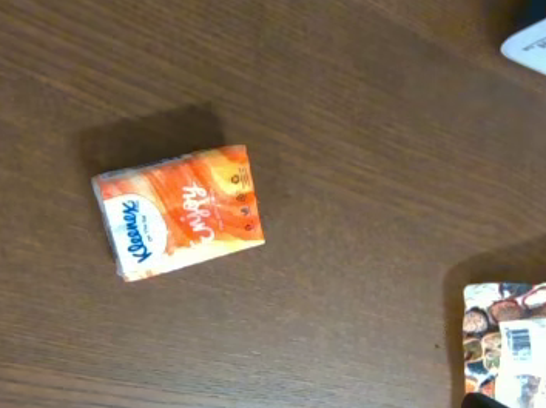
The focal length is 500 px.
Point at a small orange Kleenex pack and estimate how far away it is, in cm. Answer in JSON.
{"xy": [178, 202], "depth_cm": 24.1}
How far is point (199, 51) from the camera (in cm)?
26.1
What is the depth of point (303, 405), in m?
0.311
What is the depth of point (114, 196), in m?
0.234
